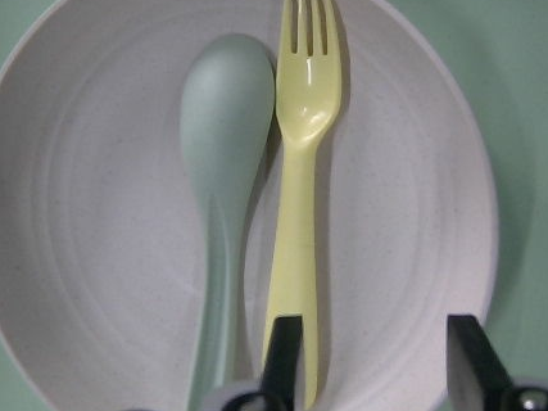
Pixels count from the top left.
Operator: How far apart are the jaw tips and the fork in cm?
Robot: 10.2
Operator: In your own frame, how far and which ways do you need to move to touch the spoon in cm?
Robot: 4.9 to the left, 5.9 up, 5.8 forward
Operator: In the gripper's own coordinates, how far up or down is the plate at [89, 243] from its approach axis in cm?
Robot: 0.6 up
Operator: Is the plate located at the right of the gripper, in this picture? Answer yes or no.
Robot: No.
Operator: If the hand keeps moving straight where it points, how far until the fingertips are level with the plate in cm?
Robot: 8.0
